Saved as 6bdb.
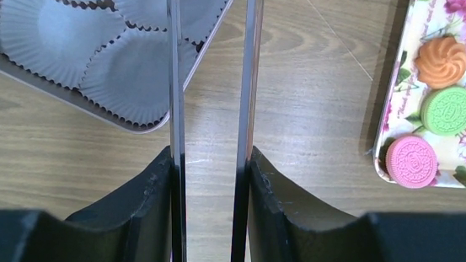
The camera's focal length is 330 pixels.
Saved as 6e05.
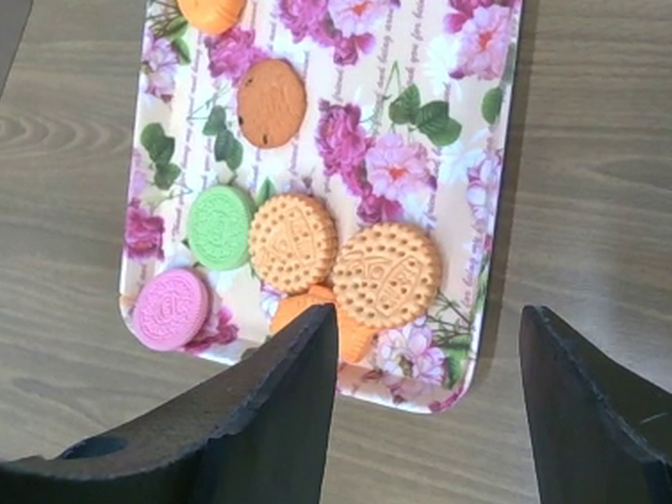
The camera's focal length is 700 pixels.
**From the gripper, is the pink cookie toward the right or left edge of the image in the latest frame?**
Left

